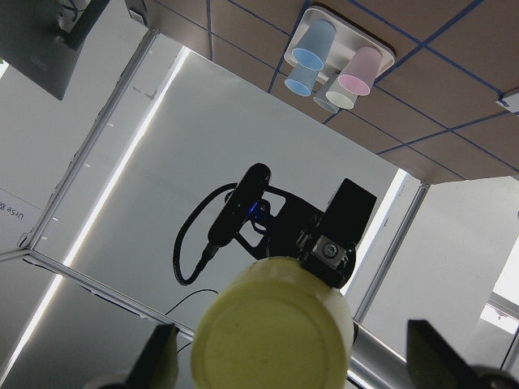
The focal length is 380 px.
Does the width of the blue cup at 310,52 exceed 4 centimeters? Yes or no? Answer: Yes.
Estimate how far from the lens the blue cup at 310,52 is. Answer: 79 centimeters.
